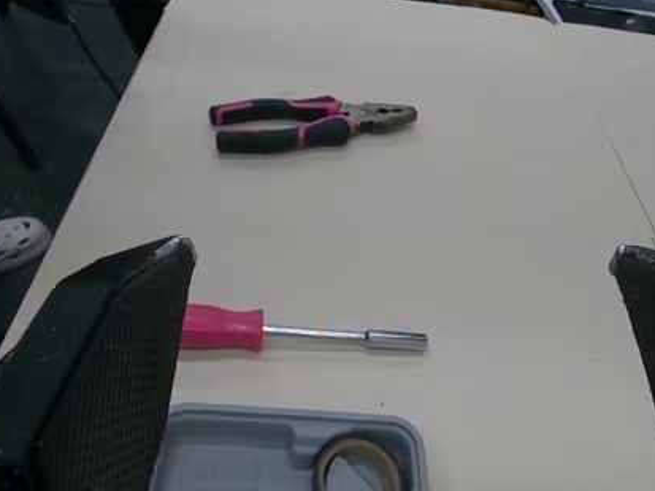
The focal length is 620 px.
How much farther than the spot at pixel column 292, row 379 is the spot at pixel column 467, row 190 from the camera? Give it in metres. Round it. Answer: Approx. 0.11 metres
Check which of the spot at pixel column 571, row 149 and the spot at pixel column 164, row 216 is farther from the camera. Answer: The spot at pixel column 571, row 149
Depth reading at the spot at pixel column 78, row 317? Give it in metres. Round it. Answer: Approx. 0.07 metres
Please tell me the depth of the spot at pixel column 224, row 315 as seen from the camera. Give it in metres. Round it. Answer: Approx. 0.32 metres
For this image, determine the depth of the spot at pixel column 632, row 137. Give it in metres. Round it. Answer: Approx. 0.50 metres
Based on this photo, what's the distance between the spot at pixel column 292, row 379 and the spot at pixel column 164, row 216? Give it in metres. Round it. Answer: Approx. 0.14 metres
How far is it from the spot at pixel column 632, row 137 over to the spot at pixel column 467, row 190? Give it in metres. Round it. Answer: Approx. 0.18 metres
